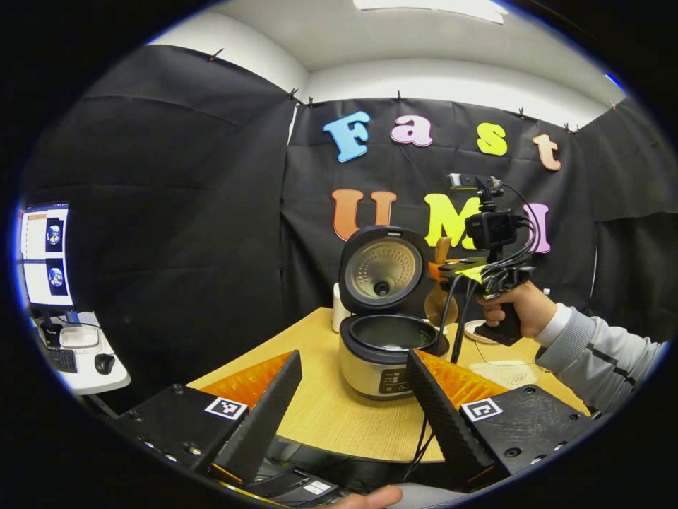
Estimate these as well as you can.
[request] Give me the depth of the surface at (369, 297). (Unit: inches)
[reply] Approximately 21.9 in.
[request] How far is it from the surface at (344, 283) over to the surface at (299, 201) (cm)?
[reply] Best guess: 72.9 cm.
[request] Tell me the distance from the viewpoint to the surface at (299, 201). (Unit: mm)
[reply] Roughly 1110 mm.
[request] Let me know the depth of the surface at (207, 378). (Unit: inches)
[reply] Maybe 14.6 in.
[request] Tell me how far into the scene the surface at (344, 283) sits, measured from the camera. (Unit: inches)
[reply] I'd say 20.7 in.
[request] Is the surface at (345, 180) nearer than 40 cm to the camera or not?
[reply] No.
